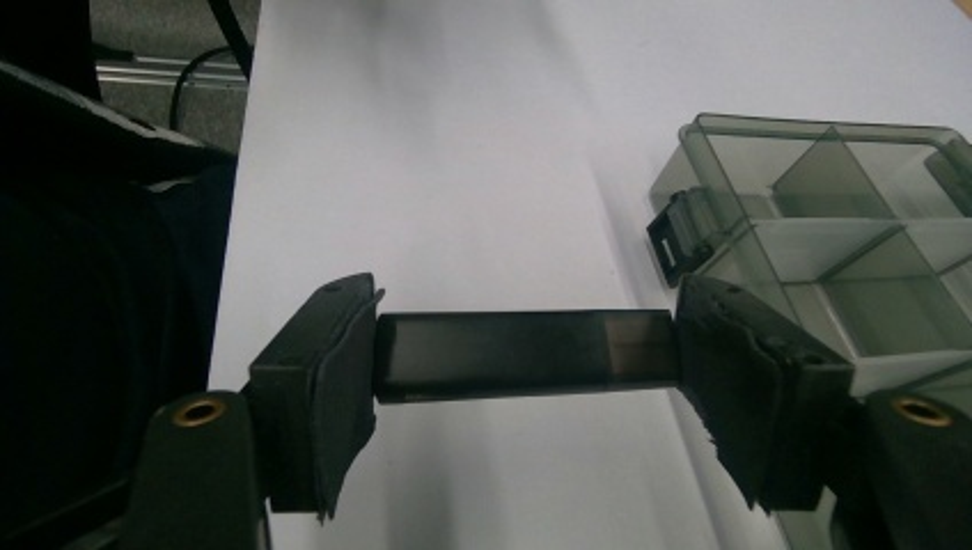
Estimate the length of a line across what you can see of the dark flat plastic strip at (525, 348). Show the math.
Actual span ≈ 1.4 cm
Opposite edges: (525, 313), (526, 395)
Span in pixels = √((526 - 525)² + (395 - 313)²) = 82 px
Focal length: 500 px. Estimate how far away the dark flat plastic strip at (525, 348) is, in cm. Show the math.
Depth = focal length · actual span / span in pixels = 500 · 1.4 / 82 = 8.5 cm
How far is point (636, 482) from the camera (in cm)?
15.1
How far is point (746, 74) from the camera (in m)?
0.284
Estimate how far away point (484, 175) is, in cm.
20.5
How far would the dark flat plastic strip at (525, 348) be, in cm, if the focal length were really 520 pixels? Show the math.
Depth = focal length · actual span / span in pixels = 520 · 1.4 / 82 = 8.9 cm
